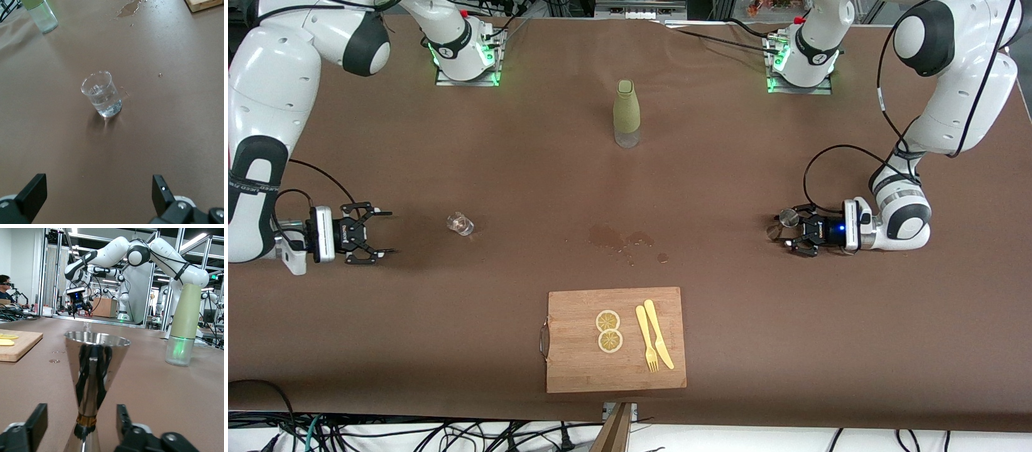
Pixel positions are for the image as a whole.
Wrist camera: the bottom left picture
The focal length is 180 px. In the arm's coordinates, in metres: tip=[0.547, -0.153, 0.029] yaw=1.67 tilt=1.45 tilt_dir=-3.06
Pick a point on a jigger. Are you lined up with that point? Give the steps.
Jigger: pixel (94, 364)
Going straight down, the gripper lands at: (81, 411)
Gap right in the image ≈ 0.004 m
Gap up in the image ≈ -0.037 m (measured in the arm's xy plane; from this camera angle, the point appears above the landing spot)
Image right, in the arm's axes = (cos(yaw), sin(yaw)) = (cos(1.67), sin(1.67)) = (-0.099, 0.995)
Image up, in the arm's axes = (-sin(yaw), cos(yaw)) = (-0.995, -0.099)
Move = gap right × image right + gap up × image up = 0.004 × (-0.099, 0.995) + (-0.037) × (-0.995, -0.099) = (0.036, 0.008) m
Goal = tip + move = (0.547, -0.153) + (0.036, 0.008) = (0.583, -0.145) m
Distance to move = √(0.036² + 0.008²) = 0.037 m
Lined up (within 0.02 m)? 0.037 ≥ 0.02, so no
